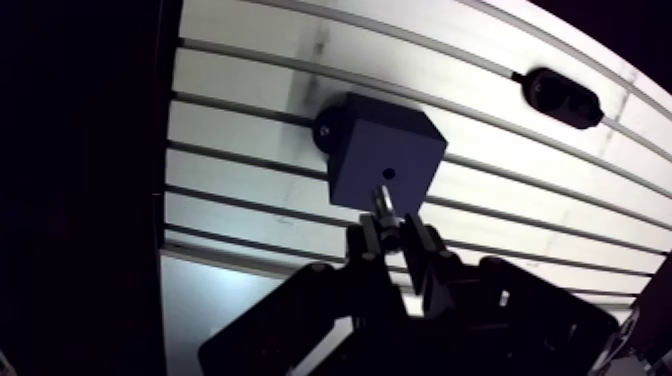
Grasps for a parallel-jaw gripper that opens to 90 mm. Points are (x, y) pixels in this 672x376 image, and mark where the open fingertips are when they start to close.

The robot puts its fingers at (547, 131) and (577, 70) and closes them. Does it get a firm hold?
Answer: Yes

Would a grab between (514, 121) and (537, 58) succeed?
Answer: No

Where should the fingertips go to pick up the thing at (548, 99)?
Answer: [[552, 128], [575, 75]]

